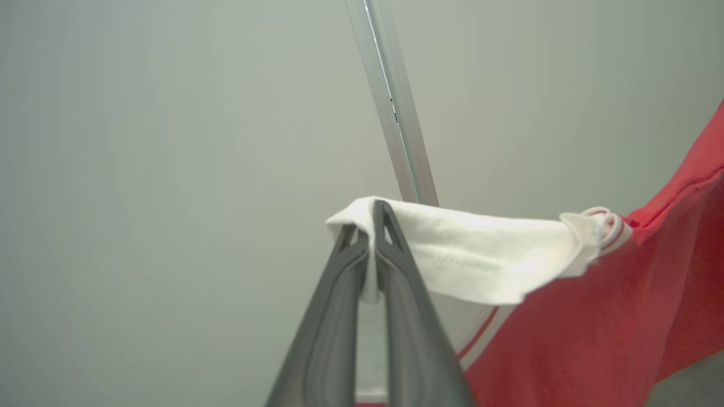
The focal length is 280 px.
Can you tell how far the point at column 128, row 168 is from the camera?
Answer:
43.7 centimeters.
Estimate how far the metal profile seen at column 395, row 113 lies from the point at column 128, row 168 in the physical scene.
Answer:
46.6 centimeters.
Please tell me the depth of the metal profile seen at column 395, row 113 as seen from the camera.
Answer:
52.0 centimeters.
